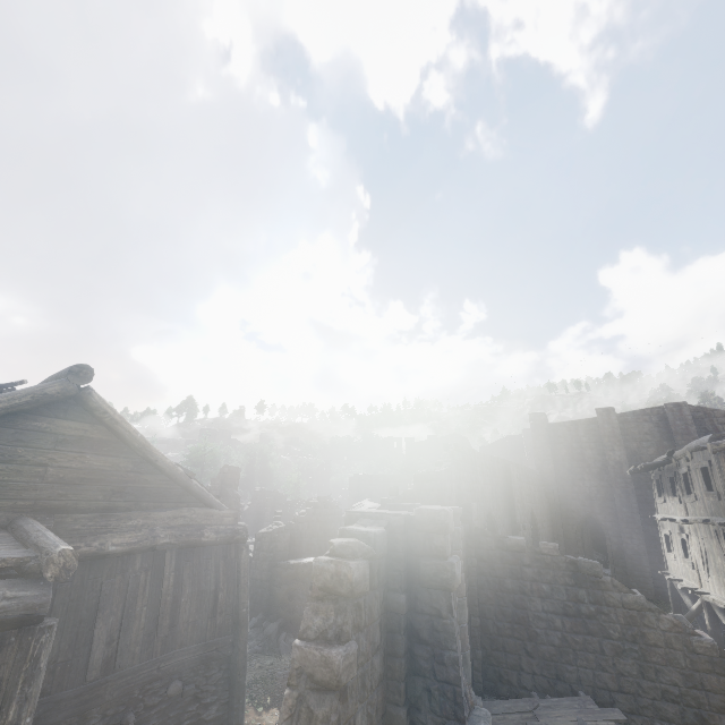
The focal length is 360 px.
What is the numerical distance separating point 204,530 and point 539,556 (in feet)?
40.0

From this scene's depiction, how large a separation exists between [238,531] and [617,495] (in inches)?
1101

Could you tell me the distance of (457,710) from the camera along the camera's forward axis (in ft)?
19.9

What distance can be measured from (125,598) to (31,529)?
267 centimetres

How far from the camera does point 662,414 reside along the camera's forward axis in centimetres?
2658

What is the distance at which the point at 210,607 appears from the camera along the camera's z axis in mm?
8680

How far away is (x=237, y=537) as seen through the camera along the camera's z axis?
9633mm

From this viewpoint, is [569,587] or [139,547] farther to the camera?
[569,587]

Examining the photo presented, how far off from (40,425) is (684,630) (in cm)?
1872

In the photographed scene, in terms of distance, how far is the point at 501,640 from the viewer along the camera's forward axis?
1340 cm

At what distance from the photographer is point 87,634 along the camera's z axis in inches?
269

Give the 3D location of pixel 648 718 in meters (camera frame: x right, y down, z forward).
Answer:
(8.90, 11.09, 11.28)

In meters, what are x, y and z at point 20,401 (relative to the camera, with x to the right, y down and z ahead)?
(-6.21, 0.71, 6.59)

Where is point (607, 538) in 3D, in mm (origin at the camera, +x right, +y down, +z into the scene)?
(17749, 12748, 26234)

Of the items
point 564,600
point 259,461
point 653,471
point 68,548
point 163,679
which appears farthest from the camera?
point 259,461

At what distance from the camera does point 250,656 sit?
14.8m

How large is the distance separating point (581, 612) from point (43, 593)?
50.8ft

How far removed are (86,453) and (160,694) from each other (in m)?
5.23

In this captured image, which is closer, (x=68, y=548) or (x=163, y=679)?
(x=68, y=548)

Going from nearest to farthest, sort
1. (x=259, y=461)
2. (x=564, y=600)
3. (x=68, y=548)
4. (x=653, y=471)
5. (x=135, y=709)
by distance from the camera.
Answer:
(x=68, y=548) < (x=135, y=709) < (x=564, y=600) < (x=653, y=471) < (x=259, y=461)

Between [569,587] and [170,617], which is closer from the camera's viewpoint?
[170,617]

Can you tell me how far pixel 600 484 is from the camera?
2744 centimetres

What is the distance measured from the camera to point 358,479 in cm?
4041
